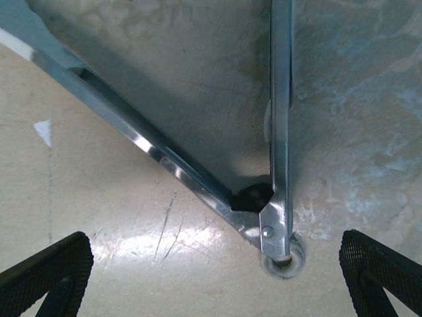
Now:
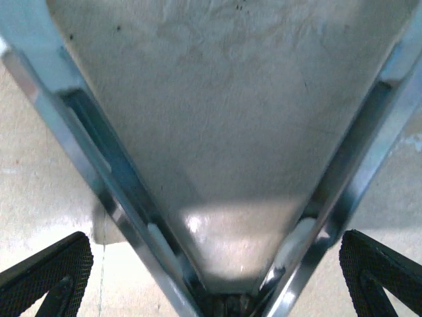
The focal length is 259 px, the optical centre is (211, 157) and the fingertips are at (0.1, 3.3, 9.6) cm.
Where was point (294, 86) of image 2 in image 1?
[176, 52]
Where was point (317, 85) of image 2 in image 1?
[192, 50]
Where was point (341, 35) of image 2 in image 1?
[204, 14]
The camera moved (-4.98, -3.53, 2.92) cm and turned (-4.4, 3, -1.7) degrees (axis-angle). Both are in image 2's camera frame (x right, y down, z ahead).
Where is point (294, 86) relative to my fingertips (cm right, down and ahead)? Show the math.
In image 1: (176, 52)
Lens distortion: small
With the camera's turn undone = (176, 52) rotated by (4.4, -3, 1.7) degrees = (164, 26)
Disparity in x = 164 − 294 = -130 px
Pixels from centre = 164 − 211 = -47 px
Depth = (focal length × move right − pixels from centre × move ahead) / disparity = (259 × (-4.98) − (-47) × 2.92) / (-130) = (-1289.82 − (-137.24)) / (-130) = -1152.58 / (-130) = 8.9 cm
Right of the camera = (x − centre x) × depth / focal length = (294 − 211) × 8.9 / 259 = 2.9 cm
Down from the camera = (y − centre y) × depth / focal length = (86 − 157) × 8.9 / 259 = -2.4 cm
Offset = (right, down, depth) − fingertips = (2.9, -2.4, 8.9) − (0.1, 3.3, 9.6) = (2.8, -5.7, -0.7) cm
Would the fingertips close on that exact spot? no
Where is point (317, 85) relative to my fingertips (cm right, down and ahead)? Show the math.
In image 1: (192, 50)
Lens distortion: small
With the camera's turn undone = (192, 50) rotated by (4.4, -3, 1.7) degrees = (181, 25)
Disparity in x = 181 − 317 = -136 px
Pixels from centre = 181 − 211 = -30 px
Depth = (focal length × move right − pixels from centre × move ahead) / disparity = (259 × (-4.98) − (-30) × 2.92) / (-136) = (-1289.82 − (-87.6)) / (-136) = -1202.22 / (-136) = 8.8 cm
Right of the camera = (x − centre x) × depth / focal length = (317 − 211) × 8.8 / 259 = 3.6 cm
Down from the camera = (y − centre y) × depth / focal length = (85 − 157) × 8.8 / 259 = -2.4 cm
Offset = (right, down, depth) − fingertips = (3.6, -2.4, 8.8) − (0.1, 3.3, 9.6) = (3.5, -5.7, -0.8) cm
Would the fingertips close on that exact spot? no
